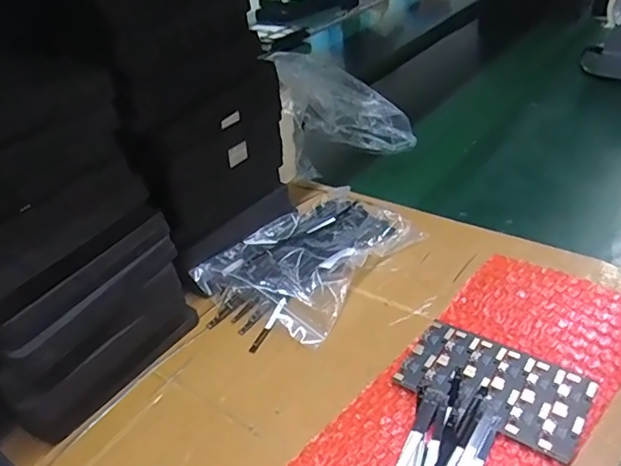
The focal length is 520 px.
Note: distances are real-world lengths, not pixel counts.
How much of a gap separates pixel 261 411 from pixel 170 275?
0.457ft

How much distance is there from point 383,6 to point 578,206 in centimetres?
162.3

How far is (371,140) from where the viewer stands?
2.377 ft

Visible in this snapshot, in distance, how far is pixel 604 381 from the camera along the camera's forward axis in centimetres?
39.4

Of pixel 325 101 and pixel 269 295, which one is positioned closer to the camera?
pixel 269 295

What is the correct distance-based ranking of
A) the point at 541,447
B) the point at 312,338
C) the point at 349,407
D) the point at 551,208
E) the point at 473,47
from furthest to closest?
the point at 473,47 → the point at 551,208 → the point at 312,338 → the point at 349,407 → the point at 541,447

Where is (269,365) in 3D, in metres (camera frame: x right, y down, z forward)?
(-0.035, 0.114, 0.447)

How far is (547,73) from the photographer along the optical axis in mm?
1544

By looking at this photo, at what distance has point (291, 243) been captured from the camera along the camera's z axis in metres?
0.55

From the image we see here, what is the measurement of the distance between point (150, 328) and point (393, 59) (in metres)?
1.65

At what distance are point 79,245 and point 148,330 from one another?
11.8cm

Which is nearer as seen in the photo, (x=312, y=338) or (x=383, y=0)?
(x=312, y=338)

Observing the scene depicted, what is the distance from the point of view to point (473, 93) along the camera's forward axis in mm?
820

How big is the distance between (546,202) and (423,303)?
0.841 feet

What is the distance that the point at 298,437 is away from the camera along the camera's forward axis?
388mm

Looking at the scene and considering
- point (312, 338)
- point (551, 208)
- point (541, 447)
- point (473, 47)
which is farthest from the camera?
point (473, 47)

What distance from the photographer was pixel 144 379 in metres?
0.45

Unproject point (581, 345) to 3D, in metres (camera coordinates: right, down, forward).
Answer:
(0.216, 0.090, 0.416)

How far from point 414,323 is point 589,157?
17.19 inches

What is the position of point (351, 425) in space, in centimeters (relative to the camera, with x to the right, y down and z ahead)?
(3.0, 14.4, 38.9)

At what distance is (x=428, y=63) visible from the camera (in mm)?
1837

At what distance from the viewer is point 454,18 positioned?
5.297ft

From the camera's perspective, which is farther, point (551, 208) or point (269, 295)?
point (551, 208)
